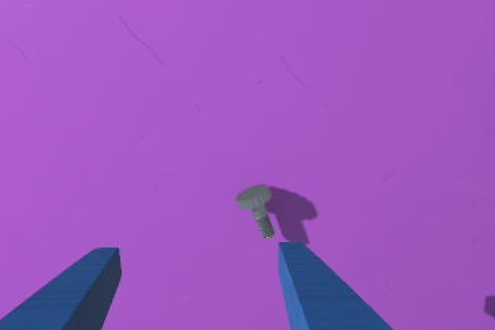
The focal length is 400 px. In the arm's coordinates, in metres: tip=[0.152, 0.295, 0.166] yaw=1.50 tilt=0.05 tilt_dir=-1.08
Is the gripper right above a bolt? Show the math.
Bolt: at (256, 202)
Where the gripper would land: (217, 165)
Error right in the image ≈ 0.021 m
Error up in the image ≈ -0.015 m
Image right, in the arm's axes = (cos(yaw), sin(yaw)) = (cos(1.50), sin(1.50)) = (0.071, 0.997)
Image up, in the arm's axes = (-sin(yaw), cos(yaw)) = (-0.997, 0.071)
Move = error right * image right + error up * image up = 0.021 * (0.071, 0.997) + (-0.015) * (-0.997, 0.071) = (0.016, 0.020) m
Goal = tip + move = (0.152, 0.295) + (0.016, 0.020) = (0.168, 0.315) m
Length of the move = sqrt(0.016^2 + 0.020^2) = 0.026 m
Lined up (within 0.02 m)? 0.026 >= 0.02, so no
